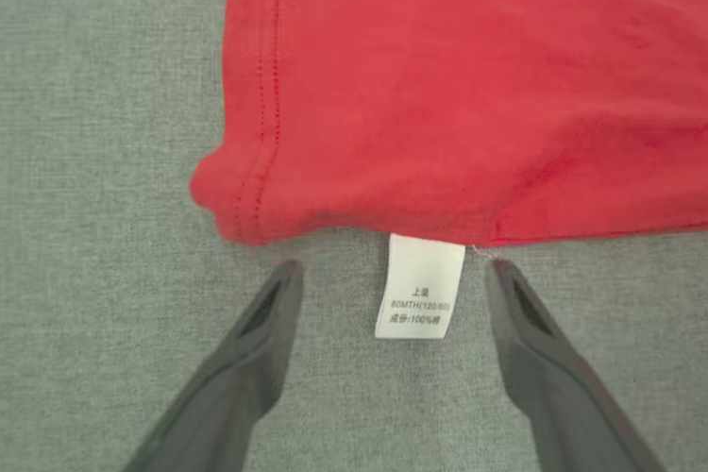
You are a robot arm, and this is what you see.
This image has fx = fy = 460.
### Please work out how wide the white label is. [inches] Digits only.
0.9

